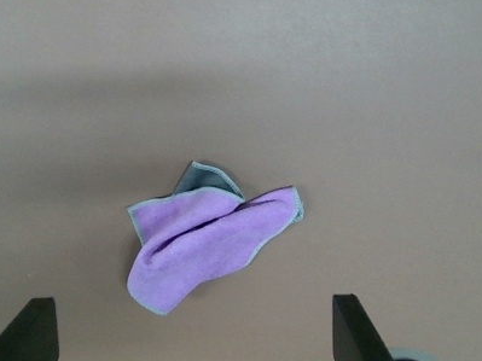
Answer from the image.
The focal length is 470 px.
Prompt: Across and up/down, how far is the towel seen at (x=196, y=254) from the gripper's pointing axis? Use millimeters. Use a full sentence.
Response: The sideways and vertical offset from the gripper's axis to the towel seen at (x=196, y=254) is 19 millimeters left and 106 millimeters down.

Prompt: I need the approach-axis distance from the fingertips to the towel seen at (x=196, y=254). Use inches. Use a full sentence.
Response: For the fingertips to be even with the towel seen at (x=196, y=254), the arm must advance 12.4 inches.

